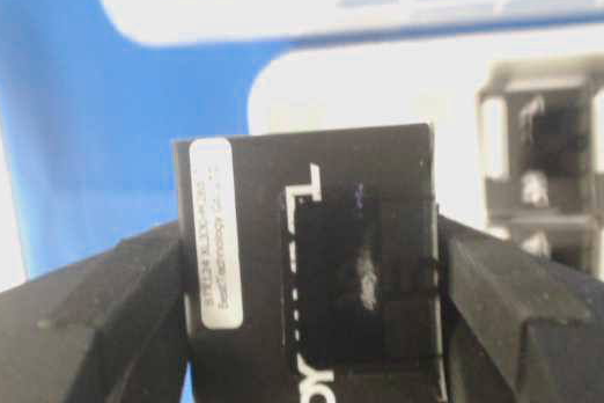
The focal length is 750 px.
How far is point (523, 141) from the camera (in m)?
0.367
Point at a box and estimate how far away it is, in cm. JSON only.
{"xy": [308, 228], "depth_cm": 13.2}
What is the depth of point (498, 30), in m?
0.378
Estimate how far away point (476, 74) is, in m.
0.377
